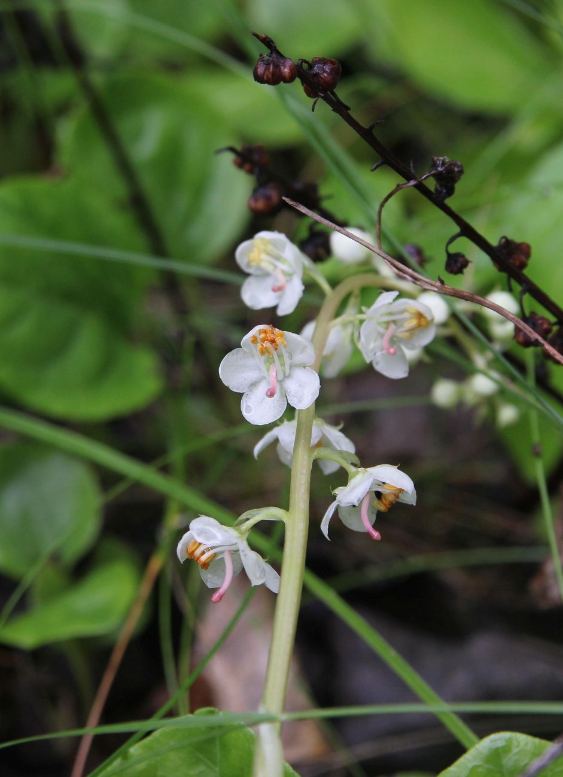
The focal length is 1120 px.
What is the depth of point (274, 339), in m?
0.163
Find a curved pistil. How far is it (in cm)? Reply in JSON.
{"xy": [367, 518], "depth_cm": 15.9}
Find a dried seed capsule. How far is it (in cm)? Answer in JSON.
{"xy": [446, 176], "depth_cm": 17.3}
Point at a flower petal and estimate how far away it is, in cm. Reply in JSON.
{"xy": [392, 476], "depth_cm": 15.9}
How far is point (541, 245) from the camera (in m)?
0.250
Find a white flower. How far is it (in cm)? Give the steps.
Position in the image: (270, 373)
Edges: (225, 385), (314, 360)
Apparent size = sqrt((314 - 225)^2 + (385 - 360)^2) = 92 px
Actual size: about 1.4 cm
Distance from the camera = focal length * actual size / apparent size = 1120 * 1.4 / 92 = 17.0 cm
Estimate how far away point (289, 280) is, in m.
0.191
